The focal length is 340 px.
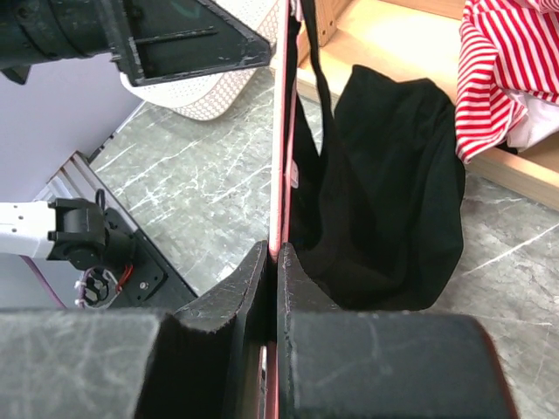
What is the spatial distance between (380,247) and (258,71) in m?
0.41

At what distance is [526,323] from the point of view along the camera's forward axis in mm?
374

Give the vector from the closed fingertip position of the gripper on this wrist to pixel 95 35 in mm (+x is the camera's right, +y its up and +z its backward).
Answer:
(-120, 132, -74)

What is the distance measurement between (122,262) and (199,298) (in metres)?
0.53

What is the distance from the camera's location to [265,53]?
0.21 metres

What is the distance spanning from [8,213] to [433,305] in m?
0.53

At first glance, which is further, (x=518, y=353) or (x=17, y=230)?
(x=17, y=230)

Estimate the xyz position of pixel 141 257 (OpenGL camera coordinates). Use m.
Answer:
(-0.239, -0.082, -0.567)

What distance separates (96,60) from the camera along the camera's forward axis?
66.0cm

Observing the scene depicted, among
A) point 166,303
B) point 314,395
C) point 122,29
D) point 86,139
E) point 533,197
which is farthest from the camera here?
point 86,139

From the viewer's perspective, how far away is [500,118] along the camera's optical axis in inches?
14.20

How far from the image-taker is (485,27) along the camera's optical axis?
0.39 meters

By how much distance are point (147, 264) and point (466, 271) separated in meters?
0.47

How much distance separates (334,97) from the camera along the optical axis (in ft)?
1.70

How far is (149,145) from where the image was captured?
66.7 cm

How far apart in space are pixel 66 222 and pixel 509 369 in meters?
0.56

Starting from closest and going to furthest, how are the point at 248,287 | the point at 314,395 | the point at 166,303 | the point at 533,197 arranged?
the point at 314,395 < the point at 248,287 < the point at 533,197 < the point at 166,303

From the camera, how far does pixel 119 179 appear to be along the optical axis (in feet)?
2.17

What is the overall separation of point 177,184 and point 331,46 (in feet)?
1.19

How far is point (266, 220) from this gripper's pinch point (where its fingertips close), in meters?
0.38

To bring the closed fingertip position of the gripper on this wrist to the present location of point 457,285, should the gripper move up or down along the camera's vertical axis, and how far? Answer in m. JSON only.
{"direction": "down", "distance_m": 0.075}

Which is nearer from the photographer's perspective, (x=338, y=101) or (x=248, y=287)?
(x=248, y=287)

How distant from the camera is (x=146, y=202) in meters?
0.62

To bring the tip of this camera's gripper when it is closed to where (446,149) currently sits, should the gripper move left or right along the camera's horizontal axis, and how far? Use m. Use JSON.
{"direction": "right", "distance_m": 0.190}

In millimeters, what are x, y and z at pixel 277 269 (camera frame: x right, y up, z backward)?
(-3, -21, -120)

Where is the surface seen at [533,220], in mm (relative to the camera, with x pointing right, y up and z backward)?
(296, -15, -406)

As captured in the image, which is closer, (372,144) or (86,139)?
(372,144)
